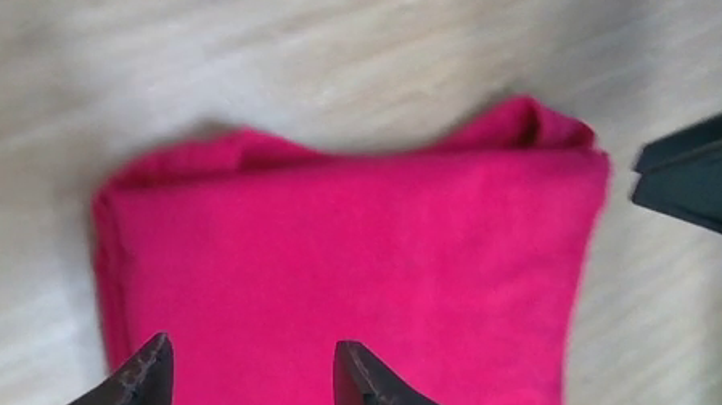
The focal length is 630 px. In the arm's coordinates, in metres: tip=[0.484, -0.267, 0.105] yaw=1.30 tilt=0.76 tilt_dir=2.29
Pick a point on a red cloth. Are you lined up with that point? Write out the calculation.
Red cloth: pixel (250, 245)
Where the gripper would land, going straight down: (165, 277)
Error right in the image ≈ 0.030 m
Error up in the image ≈ 0.007 m
Image right, in the arm's axes = (cos(yaw), sin(yaw)) = (cos(1.30), sin(1.30)) = (0.267, 0.964)
Image up, in the arm's axes = (-sin(yaw), cos(yaw)) = (-0.964, 0.267)
Move = error right × image right + error up × image up = 0.030 × (0.267, 0.964) + 0.007 × (-0.964, 0.267) = (0.001, 0.031) m
New position = tip + move = (0.484, -0.267) + (0.001, 0.031) = (0.485, -0.236) m
Distance to move = √(0.001² + 0.031²) = 0.031 m
Lined up (within 0.02 m)? 0.031 ≥ 0.02, so no
